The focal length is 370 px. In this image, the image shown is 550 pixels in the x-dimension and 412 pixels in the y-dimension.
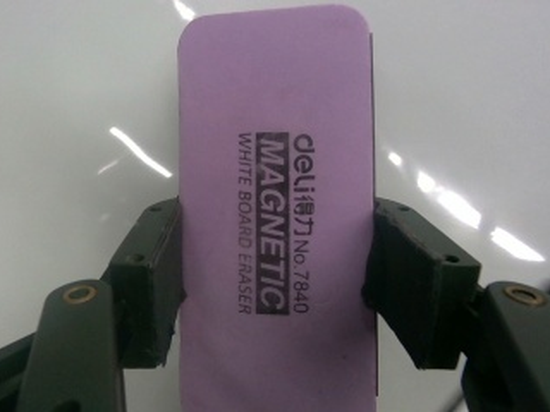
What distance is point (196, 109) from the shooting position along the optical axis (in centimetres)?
9.7

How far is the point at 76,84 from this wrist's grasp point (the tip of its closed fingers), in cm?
10.5

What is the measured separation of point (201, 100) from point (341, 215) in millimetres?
46

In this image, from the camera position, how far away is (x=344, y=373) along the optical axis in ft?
0.313

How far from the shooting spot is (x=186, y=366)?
0.098 m

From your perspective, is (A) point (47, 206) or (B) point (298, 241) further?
(A) point (47, 206)

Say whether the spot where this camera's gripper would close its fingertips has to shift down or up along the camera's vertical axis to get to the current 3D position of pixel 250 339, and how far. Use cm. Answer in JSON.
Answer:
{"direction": "down", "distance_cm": 2.8}

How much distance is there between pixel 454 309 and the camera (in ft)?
0.239

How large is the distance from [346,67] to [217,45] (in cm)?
3.3

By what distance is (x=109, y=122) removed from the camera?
0.151 m

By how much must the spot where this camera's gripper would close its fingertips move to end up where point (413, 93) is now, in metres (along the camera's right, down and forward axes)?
(0.067, -0.060, 0.072)

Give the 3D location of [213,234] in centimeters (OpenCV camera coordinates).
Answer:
(-1.6, 0.7, 9.6)

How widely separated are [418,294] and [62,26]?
166 millimetres

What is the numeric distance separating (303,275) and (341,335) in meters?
0.018

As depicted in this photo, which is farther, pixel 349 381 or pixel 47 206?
pixel 47 206

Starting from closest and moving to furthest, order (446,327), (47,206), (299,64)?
(446,327)
(299,64)
(47,206)

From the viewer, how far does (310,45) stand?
0.094m

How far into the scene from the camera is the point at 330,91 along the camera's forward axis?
0.093 m

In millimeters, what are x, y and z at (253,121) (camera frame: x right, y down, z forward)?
(-6, -22, 95)

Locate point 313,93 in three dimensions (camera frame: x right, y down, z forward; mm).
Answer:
(9, -28, 94)

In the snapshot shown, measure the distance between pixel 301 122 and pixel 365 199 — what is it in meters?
0.025

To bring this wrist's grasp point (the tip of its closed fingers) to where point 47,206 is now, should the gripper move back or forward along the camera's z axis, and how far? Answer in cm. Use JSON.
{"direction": "forward", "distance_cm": 3.0}

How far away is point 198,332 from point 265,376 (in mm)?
21

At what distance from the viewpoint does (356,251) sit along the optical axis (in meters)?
0.095

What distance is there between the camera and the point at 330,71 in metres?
0.094

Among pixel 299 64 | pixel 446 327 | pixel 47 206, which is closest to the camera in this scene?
pixel 446 327
